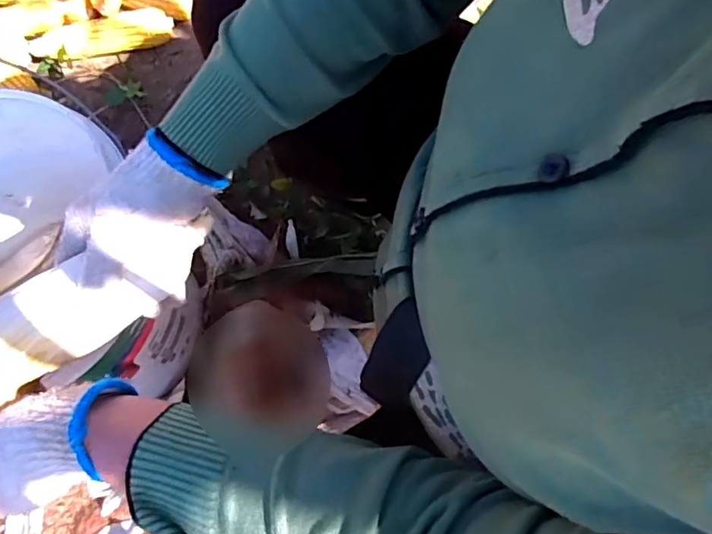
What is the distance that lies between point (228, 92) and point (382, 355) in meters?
0.19

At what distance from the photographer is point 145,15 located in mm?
810

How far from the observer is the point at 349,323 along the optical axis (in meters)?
0.80

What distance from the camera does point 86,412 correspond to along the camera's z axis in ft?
1.08

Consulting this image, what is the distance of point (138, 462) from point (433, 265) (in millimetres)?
199

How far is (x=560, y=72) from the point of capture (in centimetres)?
23.8

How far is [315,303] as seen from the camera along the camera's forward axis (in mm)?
805

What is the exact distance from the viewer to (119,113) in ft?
2.67

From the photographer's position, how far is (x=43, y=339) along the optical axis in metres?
0.35

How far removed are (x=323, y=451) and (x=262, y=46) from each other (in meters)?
0.25

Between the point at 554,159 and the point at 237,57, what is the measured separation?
21.3 centimetres

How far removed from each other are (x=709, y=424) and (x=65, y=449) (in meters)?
0.32

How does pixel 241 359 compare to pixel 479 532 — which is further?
pixel 241 359

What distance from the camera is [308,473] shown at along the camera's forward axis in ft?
0.99

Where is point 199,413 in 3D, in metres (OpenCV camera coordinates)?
(-0.210, 0.189, 0.736)

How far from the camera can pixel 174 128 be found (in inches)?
14.45

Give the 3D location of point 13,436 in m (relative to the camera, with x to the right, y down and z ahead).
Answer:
(-0.209, 0.102, 0.326)

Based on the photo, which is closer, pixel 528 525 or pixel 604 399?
pixel 604 399

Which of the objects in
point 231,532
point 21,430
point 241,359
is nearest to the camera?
point 231,532

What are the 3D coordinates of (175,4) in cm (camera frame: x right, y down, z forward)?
(-28.0, -40.3, 82.2)

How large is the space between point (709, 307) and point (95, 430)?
12.31 inches

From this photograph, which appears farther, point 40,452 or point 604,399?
point 40,452

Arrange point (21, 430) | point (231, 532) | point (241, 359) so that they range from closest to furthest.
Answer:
point (231, 532), point (21, 430), point (241, 359)
